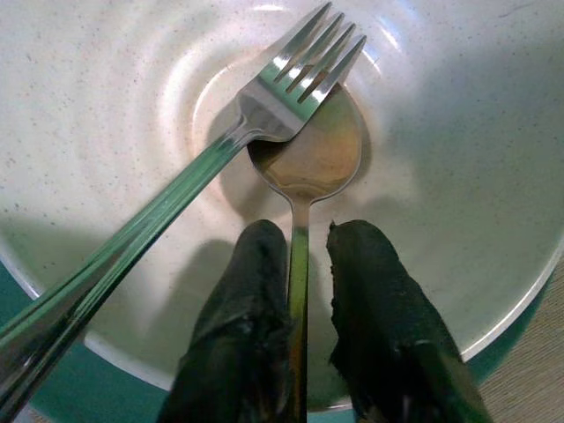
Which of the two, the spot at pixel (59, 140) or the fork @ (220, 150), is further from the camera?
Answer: the fork @ (220, 150)
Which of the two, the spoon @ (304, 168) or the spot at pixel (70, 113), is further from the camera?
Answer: the spoon @ (304, 168)
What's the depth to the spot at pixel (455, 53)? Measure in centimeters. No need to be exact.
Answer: 14 cm
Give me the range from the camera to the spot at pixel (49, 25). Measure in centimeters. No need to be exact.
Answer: 10 cm
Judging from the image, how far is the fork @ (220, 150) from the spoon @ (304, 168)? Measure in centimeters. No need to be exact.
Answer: 3 cm
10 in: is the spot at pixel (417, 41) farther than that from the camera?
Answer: no
